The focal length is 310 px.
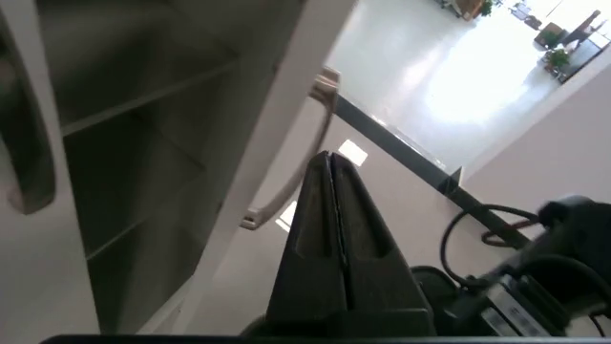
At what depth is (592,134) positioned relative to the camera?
1.118 meters

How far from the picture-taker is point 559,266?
223 millimetres

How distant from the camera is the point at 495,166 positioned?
4.454 ft

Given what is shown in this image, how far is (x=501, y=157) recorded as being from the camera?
133.6 centimetres

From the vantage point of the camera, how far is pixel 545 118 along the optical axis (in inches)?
47.67

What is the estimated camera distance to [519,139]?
1282 mm

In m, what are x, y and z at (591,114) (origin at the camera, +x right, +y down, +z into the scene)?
(1.029, -0.229, 1.109)

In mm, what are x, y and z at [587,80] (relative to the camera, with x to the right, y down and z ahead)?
(1018, -350, 1113)

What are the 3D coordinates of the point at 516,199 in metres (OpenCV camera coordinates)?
(0.901, 0.091, 1.321)

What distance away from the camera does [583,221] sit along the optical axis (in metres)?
0.232

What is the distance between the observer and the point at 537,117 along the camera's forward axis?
125.5cm

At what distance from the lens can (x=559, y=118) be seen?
1179 millimetres
